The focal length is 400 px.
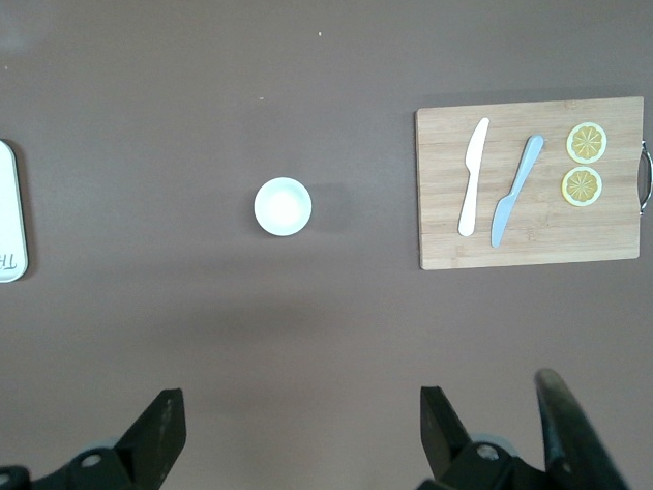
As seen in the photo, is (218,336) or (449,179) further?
(218,336)

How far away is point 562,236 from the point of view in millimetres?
597

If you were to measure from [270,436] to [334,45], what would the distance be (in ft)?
2.01

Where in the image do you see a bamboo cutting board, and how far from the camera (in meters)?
(528, 183), 0.588 meters

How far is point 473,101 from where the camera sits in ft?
1.92

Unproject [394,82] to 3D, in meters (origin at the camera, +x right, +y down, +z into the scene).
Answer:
(0.100, -0.239, 0.586)

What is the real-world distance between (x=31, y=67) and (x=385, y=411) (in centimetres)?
75.4

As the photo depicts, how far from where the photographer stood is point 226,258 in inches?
24.33

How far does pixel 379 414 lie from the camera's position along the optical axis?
2.092ft

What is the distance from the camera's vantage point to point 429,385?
2.071 ft

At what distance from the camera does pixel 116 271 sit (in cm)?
62.3

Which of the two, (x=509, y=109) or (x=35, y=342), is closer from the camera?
(x=509, y=109)

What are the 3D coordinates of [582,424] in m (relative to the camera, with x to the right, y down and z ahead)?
(0.069, 0.048, 0.106)

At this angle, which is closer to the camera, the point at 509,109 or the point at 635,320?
the point at 509,109

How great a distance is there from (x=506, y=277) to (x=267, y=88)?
460 mm

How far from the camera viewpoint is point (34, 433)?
65.3 centimetres

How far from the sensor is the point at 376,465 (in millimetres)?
646

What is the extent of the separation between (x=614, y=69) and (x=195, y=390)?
80.0cm
